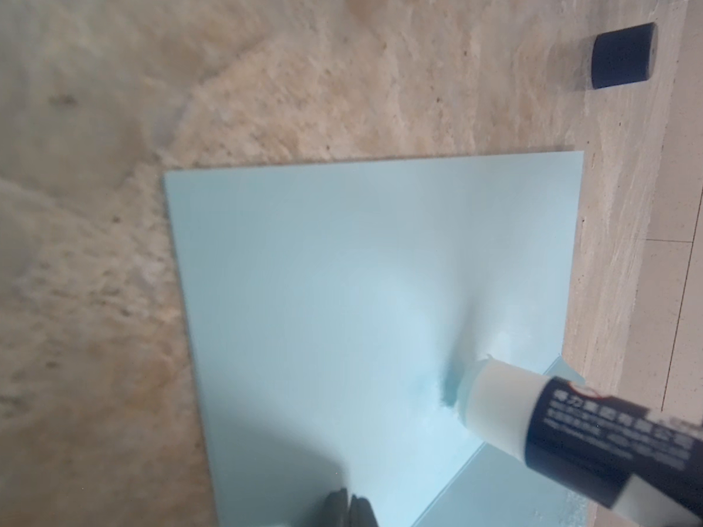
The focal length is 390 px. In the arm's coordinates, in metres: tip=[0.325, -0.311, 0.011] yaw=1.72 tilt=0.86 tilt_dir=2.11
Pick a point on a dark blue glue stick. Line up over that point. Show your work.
Dark blue glue stick: at (654, 466)
Spot straight below the gripper: (327, 507)
Gap right in the picture ≈ 0.040 m
Gap up in the picture ≈ 0.016 m
Picture right, in the arm's axes = (cos(yaw), sin(yaw)) = (cos(1.72), sin(1.72)) = (-0.149, 0.989)
Picture up, in the arm's axes = (-sin(yaw), cos(yaw)) = (-0.989, -0.149)
Move = gap right * picture right + gap up * picture up = 0.040 * (-0.149, 0.989) + 0.016 * (-0.989, -0.149) = (-0.022, 0.037) m
Target = tip + move = (0.325, -0.311) + (-0.022, 0.037) = (0.303, -0.274) m
Length of the move = sqrt((-0.022)^2 + 0.037^2) = 0.043 m
Already lined up (within 0.02 m)? 0.043 >= 0.02, so no
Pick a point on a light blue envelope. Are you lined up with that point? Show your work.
Light blue envelope: at (361, 276)
Spot straight below the gripper: (327, 507)
Gap right in the picture ≈ 0.010 m
Gap up in the picture ≈ 0.052 m
Picture right, in the arm's axes = (cos(yaw), sin(yaw)) = (cos(1.72), sin(1.72)) = (-0.149, 0.989)
Picture up, in the arm's axes = (-sin(yaw), cos(yaw)) = (-0.989, -0.149)
Move = gap right * picture right + gap up * picture up = 0.010 * (-0.149, 0.989) + 0.052 * (-0.989, -0.149) = (-0.053, 0.002) m
Target = tip + move = (0.325, -0.311) + (-0.053, 0.002) = (0.272, -0.309) m
Length of the move = sqrt((-0.053)^2 + 0.002^2) = 0.053 m
Lined up (within 0.02 m)? 0.053 >= 0.02, so no
